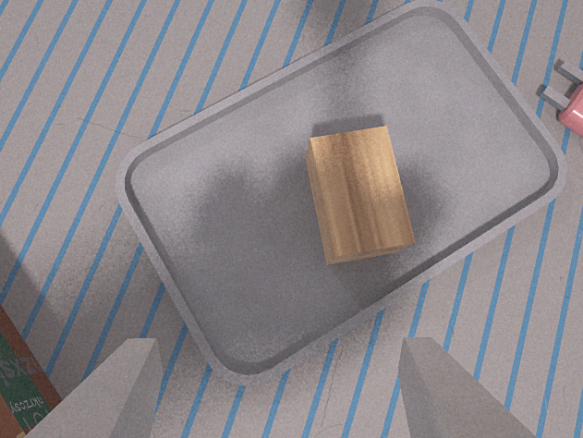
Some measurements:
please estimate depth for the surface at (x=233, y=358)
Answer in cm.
25.3 centimetres.
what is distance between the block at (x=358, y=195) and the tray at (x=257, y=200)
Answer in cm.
6.1 centimetres.
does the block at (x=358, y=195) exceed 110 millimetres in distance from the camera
Yes.
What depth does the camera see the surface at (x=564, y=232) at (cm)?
28.0 centimetres.
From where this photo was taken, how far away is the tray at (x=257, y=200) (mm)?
272 millimetres.
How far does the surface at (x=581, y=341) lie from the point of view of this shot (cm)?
26.6 centimetres.
